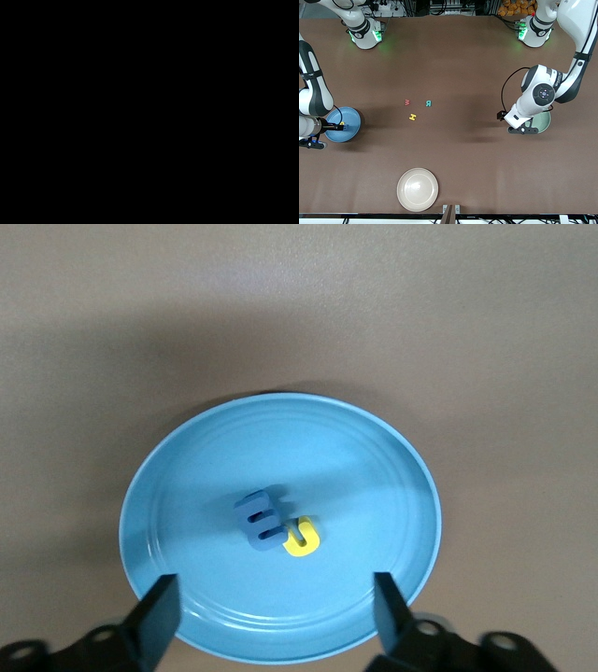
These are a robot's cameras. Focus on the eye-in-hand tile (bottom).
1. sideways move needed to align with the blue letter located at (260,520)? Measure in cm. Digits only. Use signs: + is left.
1.4
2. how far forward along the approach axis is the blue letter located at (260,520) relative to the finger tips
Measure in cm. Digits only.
6.0
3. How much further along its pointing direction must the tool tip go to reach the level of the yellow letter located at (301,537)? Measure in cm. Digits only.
7.8
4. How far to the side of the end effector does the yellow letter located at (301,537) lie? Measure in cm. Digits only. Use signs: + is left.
-1.2
